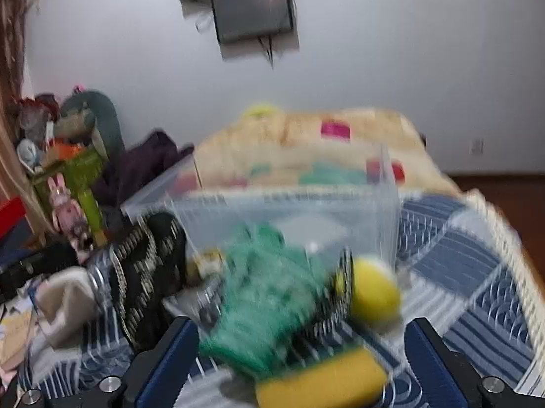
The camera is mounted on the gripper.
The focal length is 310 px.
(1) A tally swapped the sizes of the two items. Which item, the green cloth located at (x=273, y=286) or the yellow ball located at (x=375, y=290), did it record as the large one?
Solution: The yellow ball
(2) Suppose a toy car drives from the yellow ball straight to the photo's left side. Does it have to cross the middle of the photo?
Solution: Yes
